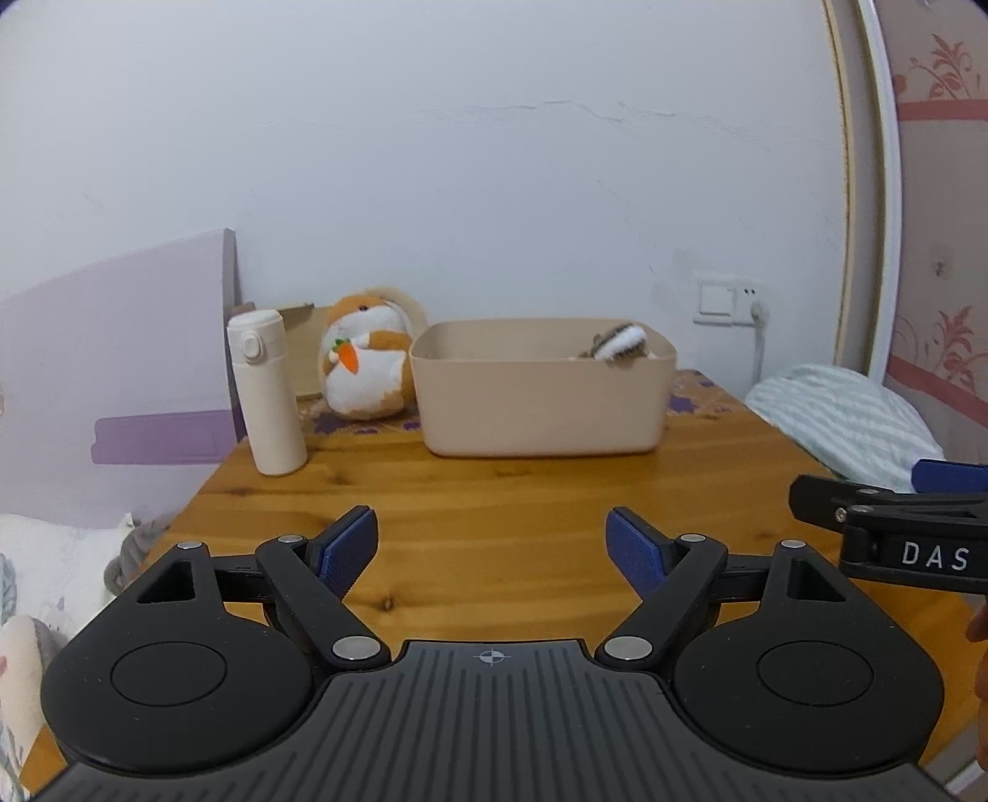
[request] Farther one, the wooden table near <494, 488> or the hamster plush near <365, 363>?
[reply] The hamster plush.
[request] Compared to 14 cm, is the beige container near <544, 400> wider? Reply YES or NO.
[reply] YES.
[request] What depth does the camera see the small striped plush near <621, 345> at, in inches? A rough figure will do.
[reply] About 17 in.
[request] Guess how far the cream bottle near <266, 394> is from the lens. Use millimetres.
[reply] About 448 mm.
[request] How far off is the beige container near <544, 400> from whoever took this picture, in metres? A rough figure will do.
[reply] About 0.47 m.
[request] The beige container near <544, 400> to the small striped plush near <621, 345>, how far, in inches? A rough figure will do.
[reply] About 4 in.
